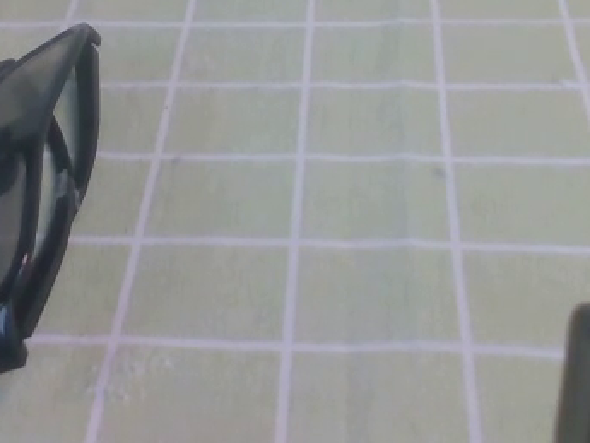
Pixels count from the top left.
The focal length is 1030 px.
Checking pixel 101,70 against pixel 404,358, the one with less depth is pixel 404,358.
Of pixel 216,397 and pixel 520,192, the lower depth value goes to pixel 216,397.
Seen from the camera, pixel 168,120 lies at a depth of 0.36 m.
In the depth comparison of pixel 218,153 and pixel 315,409, the closer one is pixel 315,409.
The real-world distance between pixel 216,397 and pixel 404,358 is approximately 0.05 m.
